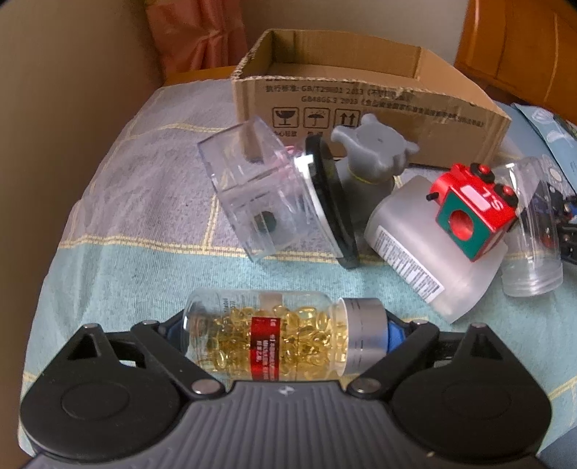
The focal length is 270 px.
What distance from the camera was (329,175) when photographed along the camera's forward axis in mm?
131

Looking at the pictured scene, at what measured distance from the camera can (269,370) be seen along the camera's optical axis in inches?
4.11

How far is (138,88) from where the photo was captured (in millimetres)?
548

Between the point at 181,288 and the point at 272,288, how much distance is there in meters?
0.060

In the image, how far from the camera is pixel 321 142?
0.420ft

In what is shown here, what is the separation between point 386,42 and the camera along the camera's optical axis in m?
0.330

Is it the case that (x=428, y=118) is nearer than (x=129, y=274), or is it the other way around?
(x=129, y=274)

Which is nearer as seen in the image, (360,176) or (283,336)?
(283,336)

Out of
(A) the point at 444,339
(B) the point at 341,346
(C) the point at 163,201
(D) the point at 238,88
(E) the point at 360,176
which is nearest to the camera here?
(A) the point at 444,339

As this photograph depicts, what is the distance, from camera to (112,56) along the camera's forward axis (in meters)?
0.412

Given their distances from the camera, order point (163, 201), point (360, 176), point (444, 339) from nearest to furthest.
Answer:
point (444, 339), point (360, 176), point (163, 201)

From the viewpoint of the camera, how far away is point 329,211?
0.429 feet

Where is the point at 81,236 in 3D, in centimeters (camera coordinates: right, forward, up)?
(-18.1, 18.7, -0.1)

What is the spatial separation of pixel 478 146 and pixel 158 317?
0.304 meters

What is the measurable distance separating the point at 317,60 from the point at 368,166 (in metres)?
0.327

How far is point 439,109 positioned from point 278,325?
205 mm

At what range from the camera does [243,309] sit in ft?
0.383

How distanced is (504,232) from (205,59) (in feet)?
2.355

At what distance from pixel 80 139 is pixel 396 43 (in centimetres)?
59.9

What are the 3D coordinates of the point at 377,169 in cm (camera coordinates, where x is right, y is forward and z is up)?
(4.8, 13.9, 3.5)

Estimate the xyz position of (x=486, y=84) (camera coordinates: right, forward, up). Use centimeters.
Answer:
(62.1, 58.5, 47.7)

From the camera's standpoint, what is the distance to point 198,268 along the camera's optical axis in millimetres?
176
